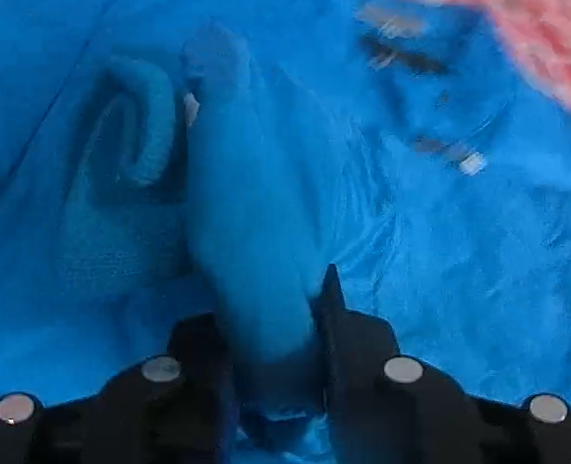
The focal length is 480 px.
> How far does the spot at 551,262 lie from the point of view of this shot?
Approximately 0.226 meters
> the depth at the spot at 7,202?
Approximately 0.125 meters
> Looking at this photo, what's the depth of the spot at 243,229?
Approximately 0.100 meters
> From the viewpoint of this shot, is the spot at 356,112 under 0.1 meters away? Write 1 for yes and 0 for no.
0
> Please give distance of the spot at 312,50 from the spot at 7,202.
Approximately 0.147 meters
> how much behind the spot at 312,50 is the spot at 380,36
Approximately 0.051 meters
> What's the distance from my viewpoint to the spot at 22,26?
Approximately 0.148 meters
